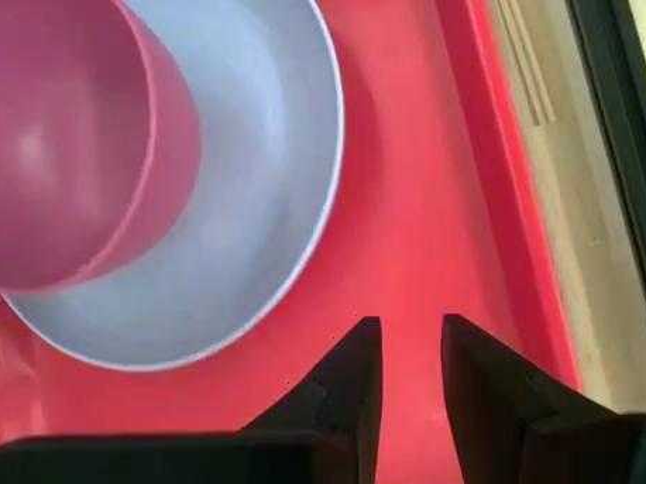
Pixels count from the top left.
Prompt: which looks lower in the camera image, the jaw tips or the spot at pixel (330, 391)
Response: the spot at pixel (330, 391)

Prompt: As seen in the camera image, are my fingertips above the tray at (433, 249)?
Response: no

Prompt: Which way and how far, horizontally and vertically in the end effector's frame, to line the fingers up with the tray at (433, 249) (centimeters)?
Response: right 2.6 centimeters and down 2.7 centimeters

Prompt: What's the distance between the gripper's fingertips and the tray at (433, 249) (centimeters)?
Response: 13.8 centimeters

